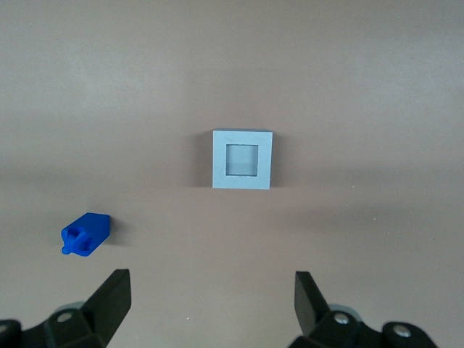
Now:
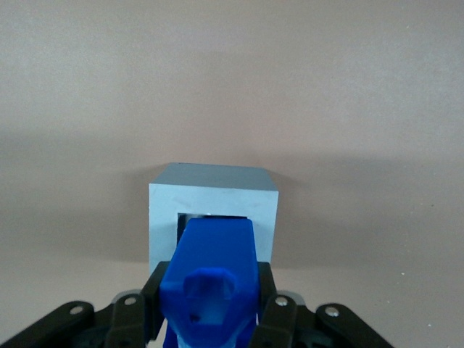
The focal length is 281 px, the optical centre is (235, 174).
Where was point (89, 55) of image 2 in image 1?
[170, 79]
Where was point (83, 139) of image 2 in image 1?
[168, 122]
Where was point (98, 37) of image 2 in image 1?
[174, 69]
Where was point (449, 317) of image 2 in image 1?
[385, 213]
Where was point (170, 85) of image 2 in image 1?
[212, 90]
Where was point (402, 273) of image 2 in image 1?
[353, 187]
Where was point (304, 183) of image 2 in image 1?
[287, 136]
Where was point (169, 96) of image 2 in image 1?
[211, 95]
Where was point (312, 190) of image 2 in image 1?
[292, 140]
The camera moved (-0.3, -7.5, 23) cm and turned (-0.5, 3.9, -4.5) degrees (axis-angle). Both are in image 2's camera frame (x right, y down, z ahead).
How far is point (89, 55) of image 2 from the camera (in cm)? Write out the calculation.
In image 1: (170, 79)
Lens distortion: small
Corrected for the turn = (170, 79) rotated by (0.5, -3.9, 4.5) degrees = (157, 69)
Shift in x = 157 - 89 = 68 px
Pixels from centre = 157 - 235 = -78 px
Depth = (focal length * move right - pixels from centre * move ahead) / shift = (281 * (-0.3) - (-78) * 23) / 68 = (-84.3 - (-1794)) / 68 = 1709.7 / 68 = 25.1 cm
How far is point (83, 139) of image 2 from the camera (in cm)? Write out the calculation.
In image 1: (168, 122)
Lens distortion: small
Corrected for the turn = (168, 122) rotated by (0.5, -3.9, 4.5) degrees = (152, 113)
Shift in x = 152 - 83 = 69 px
Pixels from centre = 152 - 235 = -83 px
Depth = (focal length * move right - pixels from centre * move ahead) / shift = (281 * (-0.3) - (-83) * 23) / 69 = (-84.3 - (-1909)) / 69 = 1824.7 / 69 = 26.4 cm
